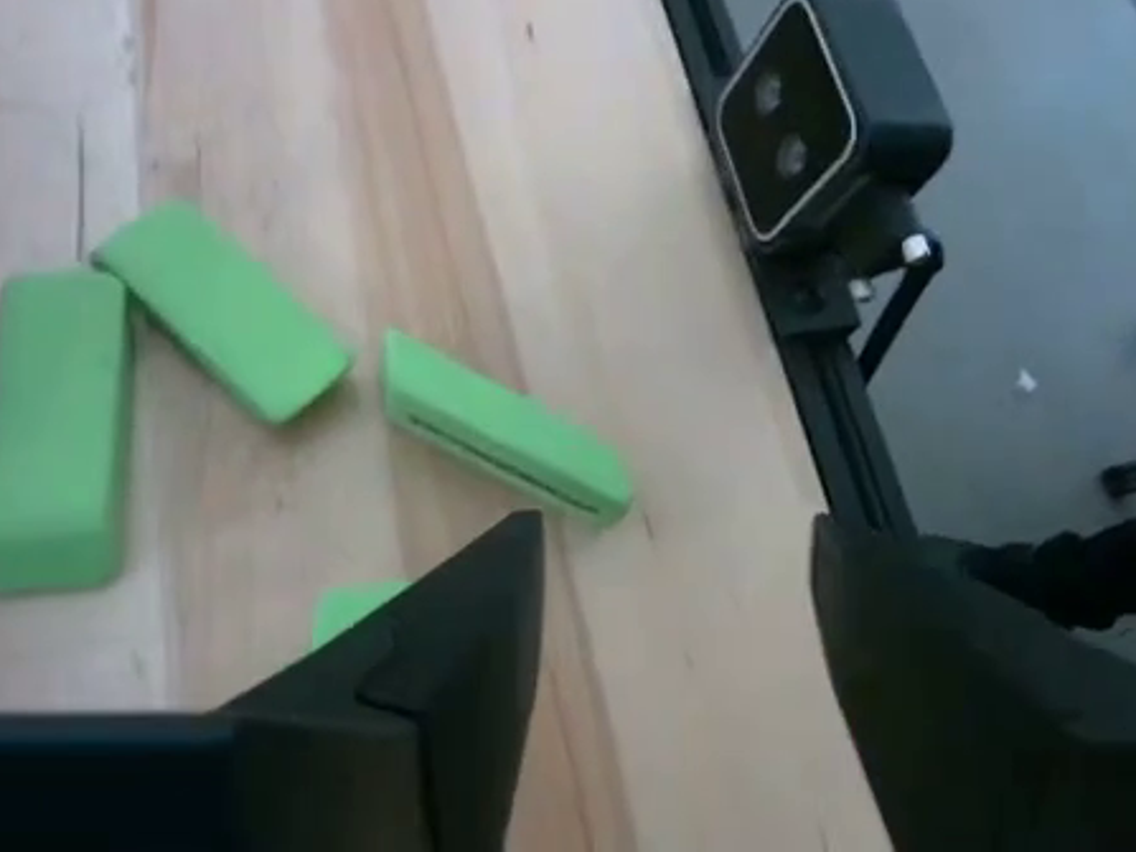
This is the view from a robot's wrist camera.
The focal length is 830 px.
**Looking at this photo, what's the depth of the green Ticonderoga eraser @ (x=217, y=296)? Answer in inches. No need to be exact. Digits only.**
6

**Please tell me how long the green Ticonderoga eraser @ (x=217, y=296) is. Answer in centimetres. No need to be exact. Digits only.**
5

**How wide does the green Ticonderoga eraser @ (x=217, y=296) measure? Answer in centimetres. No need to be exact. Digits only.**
2

